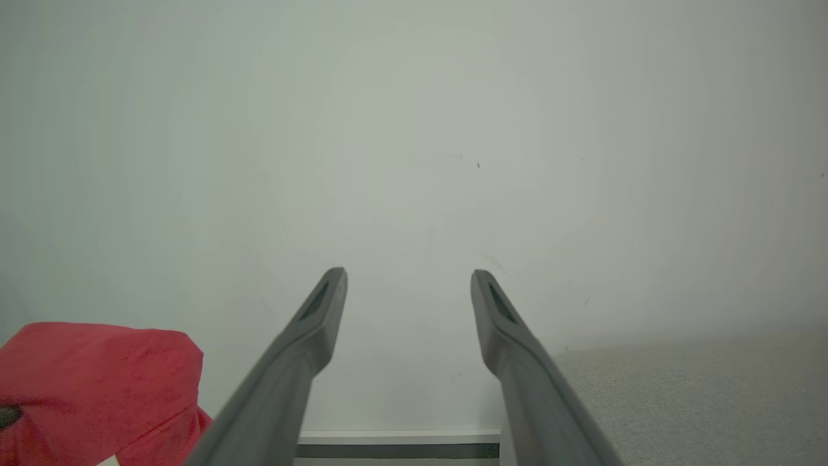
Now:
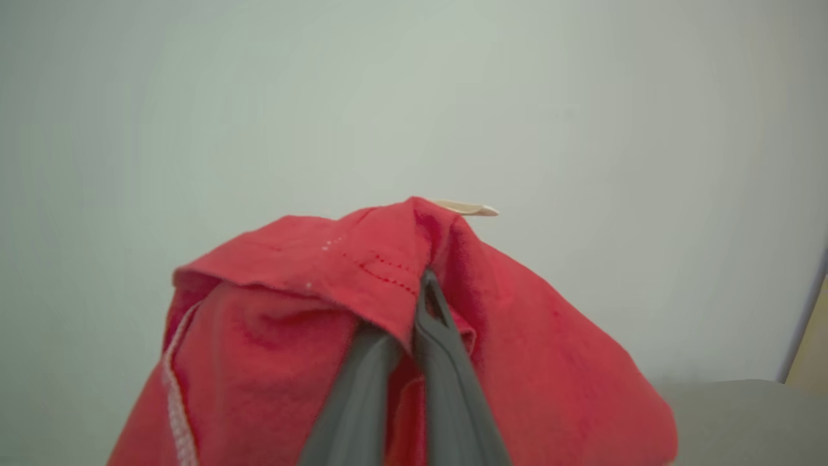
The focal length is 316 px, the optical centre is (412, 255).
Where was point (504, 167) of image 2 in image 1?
[691, 42]
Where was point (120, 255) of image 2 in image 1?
[300, 228]
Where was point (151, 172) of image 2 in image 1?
[312, 144]
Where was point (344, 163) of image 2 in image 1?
[491, 86]
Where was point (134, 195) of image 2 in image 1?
[302, 169]
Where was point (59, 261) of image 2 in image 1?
[253, 241]
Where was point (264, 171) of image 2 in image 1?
[411, 117]
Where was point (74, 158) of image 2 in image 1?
[247, 147]
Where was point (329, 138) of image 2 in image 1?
[472, 61]
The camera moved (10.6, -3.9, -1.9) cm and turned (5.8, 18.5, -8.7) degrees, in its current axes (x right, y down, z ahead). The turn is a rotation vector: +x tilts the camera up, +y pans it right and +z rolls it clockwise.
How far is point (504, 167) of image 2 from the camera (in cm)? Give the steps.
Same point in image 1: (691, 42)
Lens distortion: too large to triangulate
Depth ~ 57.7 cm
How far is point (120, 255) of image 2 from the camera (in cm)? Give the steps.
Same point in image 1: (300, 228)
Lens distortion: too large to triangulate
Depth ~ 48.8 cm
